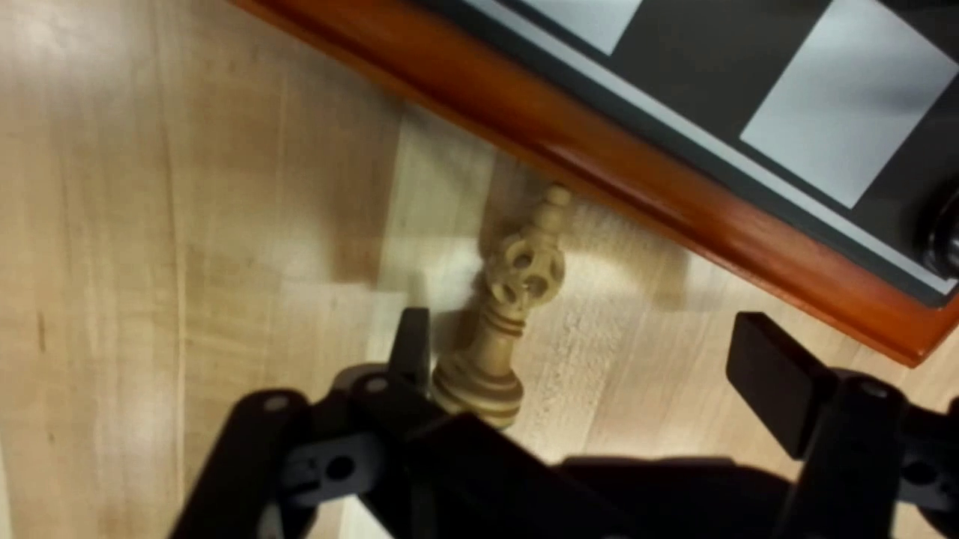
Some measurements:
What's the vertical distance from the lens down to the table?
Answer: 148 mm
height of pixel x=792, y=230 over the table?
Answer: 17 mm
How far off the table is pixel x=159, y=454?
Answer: 0 mm
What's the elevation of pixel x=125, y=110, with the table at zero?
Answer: 0 mm
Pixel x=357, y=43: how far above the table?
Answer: 16 mm
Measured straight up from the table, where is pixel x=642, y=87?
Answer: 20 mm
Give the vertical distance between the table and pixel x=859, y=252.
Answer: 18 mm
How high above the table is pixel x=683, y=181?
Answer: 17 mm
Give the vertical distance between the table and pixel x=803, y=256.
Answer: 16 mm
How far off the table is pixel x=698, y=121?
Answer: 20 mm
